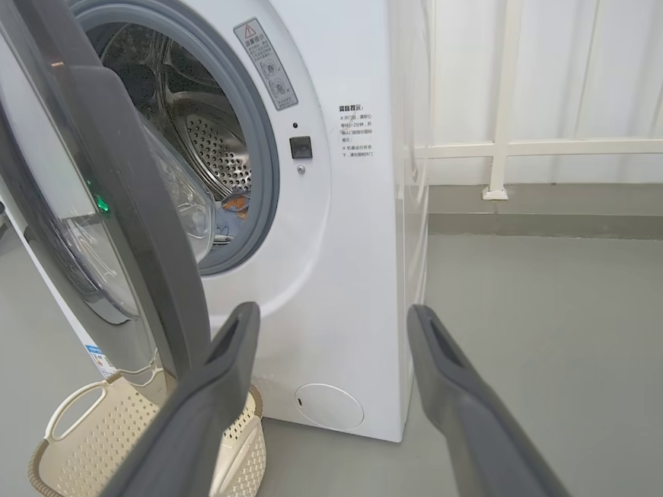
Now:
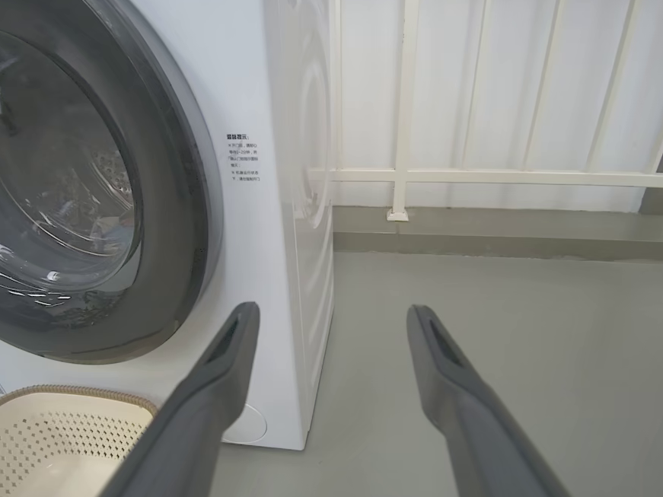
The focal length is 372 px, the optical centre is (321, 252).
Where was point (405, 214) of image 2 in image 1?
[504, 192]
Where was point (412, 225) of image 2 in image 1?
[512, 204]
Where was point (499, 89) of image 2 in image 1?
[622, 43]
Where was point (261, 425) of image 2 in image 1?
[358, 413]
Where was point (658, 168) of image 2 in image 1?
out of view
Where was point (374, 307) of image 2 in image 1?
[471, 294]
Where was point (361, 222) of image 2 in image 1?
[454, 202]
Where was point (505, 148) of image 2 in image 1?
[627, 113]
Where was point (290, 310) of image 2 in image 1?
[399, 298]
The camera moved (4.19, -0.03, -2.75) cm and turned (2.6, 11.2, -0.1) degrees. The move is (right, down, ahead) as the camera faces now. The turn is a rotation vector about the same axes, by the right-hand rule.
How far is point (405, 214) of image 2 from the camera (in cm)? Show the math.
Match in image 1: (504, 192)
Lens distortion: small
Without the rotation = (504, 192) rotated by (-2.6, -11.2, 0.1) degrees = (420, 213)
Parallax in x = 420 - 405 = 15 px
Pixels from centre = 420 - 321 = 99 px
Depth = (focal length × move right - pixels from centre × move ahead) / parallax = (372 × 4.19 - 99 × (-2.75)) / 15 = (1558.68 - (-272.25)) / 15 = 1830.93 / 15 = 122.1 cm
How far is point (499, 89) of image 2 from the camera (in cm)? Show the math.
Match in image 1: (622, 43)
Lens distortion: too large to triangulate
Estimated depth ≈ 105.7 cm
